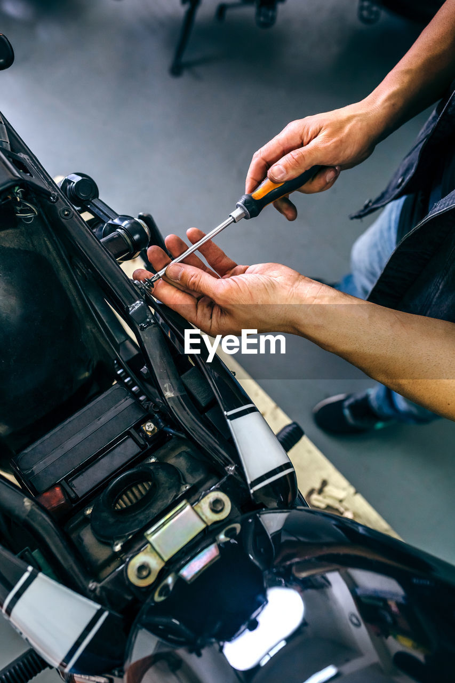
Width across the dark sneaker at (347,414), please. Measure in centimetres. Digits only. 9.0
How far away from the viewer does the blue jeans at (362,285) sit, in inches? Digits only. 46.7
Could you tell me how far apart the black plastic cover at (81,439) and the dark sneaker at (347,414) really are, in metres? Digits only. 0.756
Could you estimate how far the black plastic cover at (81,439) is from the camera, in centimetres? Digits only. 70.7
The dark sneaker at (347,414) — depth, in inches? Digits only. 51.9
